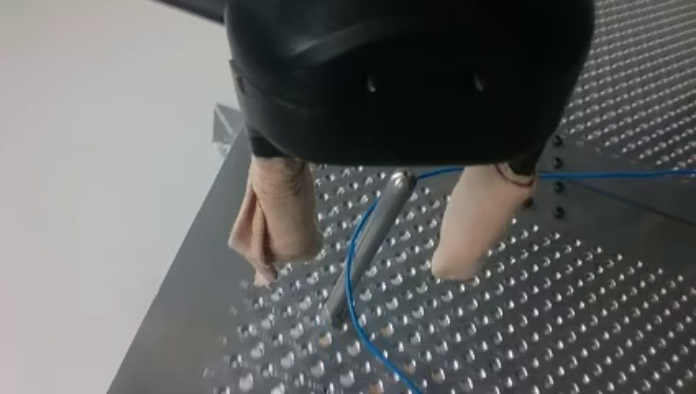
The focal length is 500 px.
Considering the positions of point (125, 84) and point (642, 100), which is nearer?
point (125, 84)

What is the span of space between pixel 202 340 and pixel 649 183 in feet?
1.465

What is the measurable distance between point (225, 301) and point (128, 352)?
6.4 centimetres

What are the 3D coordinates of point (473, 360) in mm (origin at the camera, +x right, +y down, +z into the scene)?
(84, 104, 350)

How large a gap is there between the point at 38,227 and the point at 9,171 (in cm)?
5.2

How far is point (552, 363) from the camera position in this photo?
36.4cm

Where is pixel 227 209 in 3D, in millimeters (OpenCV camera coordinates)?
(-93, -2, 368)

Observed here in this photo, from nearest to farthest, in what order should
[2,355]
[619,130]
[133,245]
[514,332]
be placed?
[2,355] → [133,245] → [514,332] → [619,130]

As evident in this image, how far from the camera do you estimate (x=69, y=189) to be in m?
0.348

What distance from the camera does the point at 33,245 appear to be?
321mm

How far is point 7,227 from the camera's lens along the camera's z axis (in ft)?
1.059

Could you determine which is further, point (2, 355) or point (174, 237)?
point (174, 237)

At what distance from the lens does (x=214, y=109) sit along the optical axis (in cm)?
43.7

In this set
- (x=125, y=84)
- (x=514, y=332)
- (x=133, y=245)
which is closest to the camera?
(x=133, y=245)

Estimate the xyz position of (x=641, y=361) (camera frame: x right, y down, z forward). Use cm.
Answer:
(22.2, 11.6, 38.7)

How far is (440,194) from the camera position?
0.427m

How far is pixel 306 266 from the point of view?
358 mm

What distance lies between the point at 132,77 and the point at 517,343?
0.380 meters

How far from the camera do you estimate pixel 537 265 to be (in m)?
0.410

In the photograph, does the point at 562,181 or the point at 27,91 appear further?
the point at 562,181

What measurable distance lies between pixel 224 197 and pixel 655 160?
44.1 centimetres

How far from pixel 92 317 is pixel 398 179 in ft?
0.700

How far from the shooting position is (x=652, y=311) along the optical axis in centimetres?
41.3
